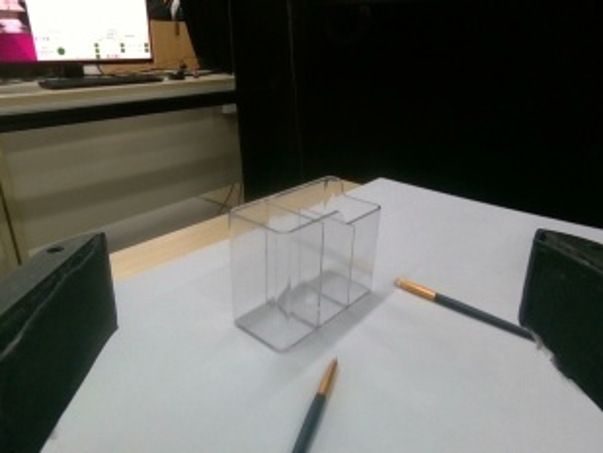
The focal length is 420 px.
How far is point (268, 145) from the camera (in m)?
1.496
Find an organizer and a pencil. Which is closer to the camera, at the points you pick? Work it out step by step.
Organizer: at (305, 231), depth ≈ 29.2 cm
Pencil: at (416, 289), depth ≈ 38.9 cm
Depths: 29.2 < 38.9
Closer: organizer
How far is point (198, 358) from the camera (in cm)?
31.2
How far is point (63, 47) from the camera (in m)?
1.575
